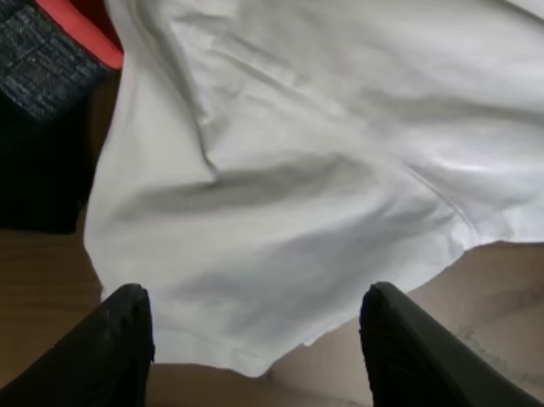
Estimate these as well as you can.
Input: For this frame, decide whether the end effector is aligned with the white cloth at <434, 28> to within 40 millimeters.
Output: No
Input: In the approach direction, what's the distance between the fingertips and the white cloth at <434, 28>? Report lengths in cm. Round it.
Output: 15 centimeters
